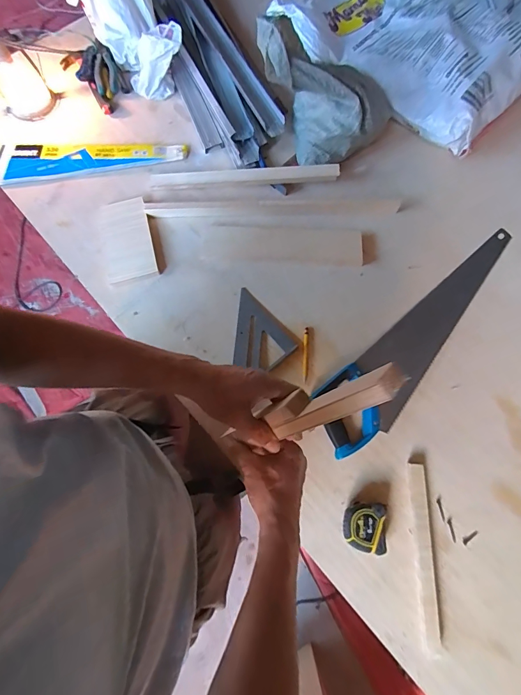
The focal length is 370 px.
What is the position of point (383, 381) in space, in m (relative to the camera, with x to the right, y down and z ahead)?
(0.102, 0.025, 0.313)

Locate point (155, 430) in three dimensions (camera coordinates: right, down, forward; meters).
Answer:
(-0.185, 0.137, 0.672)

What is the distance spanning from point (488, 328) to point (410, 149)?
474mm

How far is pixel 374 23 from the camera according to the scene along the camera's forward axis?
89.3 cm

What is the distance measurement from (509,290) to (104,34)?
1.194 metres

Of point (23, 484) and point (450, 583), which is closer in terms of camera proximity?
point (23, 484)

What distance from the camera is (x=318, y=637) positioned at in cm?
134.5

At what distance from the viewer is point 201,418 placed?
71.7 centimetres

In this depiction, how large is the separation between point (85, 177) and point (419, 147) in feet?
2.742

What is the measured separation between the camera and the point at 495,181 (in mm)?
820

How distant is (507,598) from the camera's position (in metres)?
0.645

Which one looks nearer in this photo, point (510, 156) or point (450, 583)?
point (450, 583)

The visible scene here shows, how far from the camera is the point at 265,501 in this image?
1.612ft

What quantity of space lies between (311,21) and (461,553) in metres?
1.236

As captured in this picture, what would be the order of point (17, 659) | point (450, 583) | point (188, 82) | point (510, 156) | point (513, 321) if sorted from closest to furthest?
point (17, 659)
point (450, 583)
point (513, 321)
point (510, 156)
point (188, 82)

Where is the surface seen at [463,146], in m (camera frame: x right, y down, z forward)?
(0.483, -0.482, 0.814)

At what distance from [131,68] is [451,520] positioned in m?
1.306

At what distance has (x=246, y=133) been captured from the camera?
0.835 meters

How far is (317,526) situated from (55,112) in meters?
1.148

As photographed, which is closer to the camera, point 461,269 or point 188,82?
point 461,269

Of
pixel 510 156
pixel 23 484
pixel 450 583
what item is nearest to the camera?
pixel 23 484

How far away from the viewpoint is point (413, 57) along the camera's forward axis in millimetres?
804

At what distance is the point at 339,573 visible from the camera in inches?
26.56
